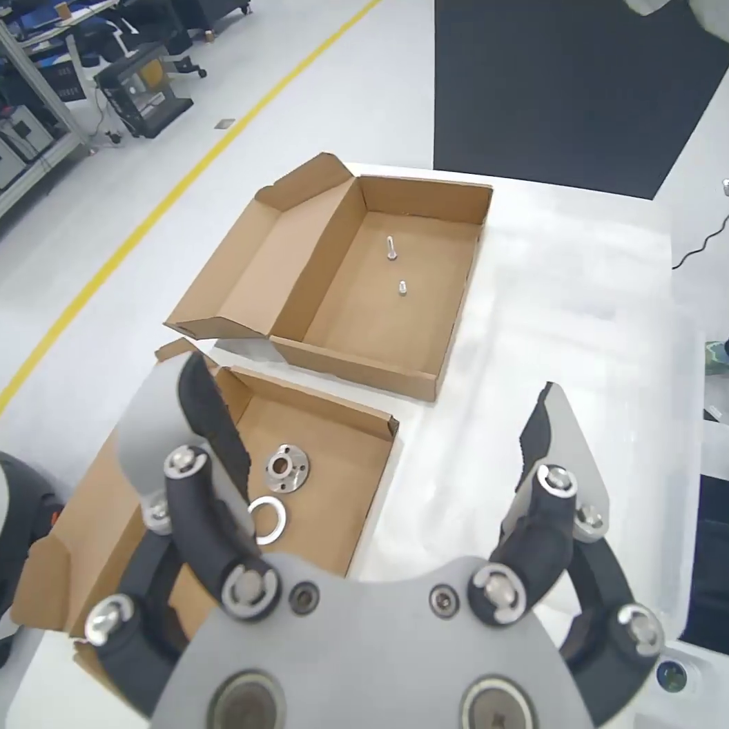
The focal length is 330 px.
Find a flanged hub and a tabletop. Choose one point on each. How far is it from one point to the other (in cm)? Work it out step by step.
Flanged hub: at (285, 469), depth: about 38.6 cm
Tabletop: at (563, 309), depth: about 43.6 cm
Difference in the image plane: about 40.9 cm
Depth difference = 43.6 - 38.6 = 5.0 cm
Distance = sqrt(difference in the image plane^2 + depth difference^2) = sqrt(40.9^2 + 5.0^2) = 41.2 cm
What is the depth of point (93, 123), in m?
2.34
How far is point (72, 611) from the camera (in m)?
0.30
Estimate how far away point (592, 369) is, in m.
0.39
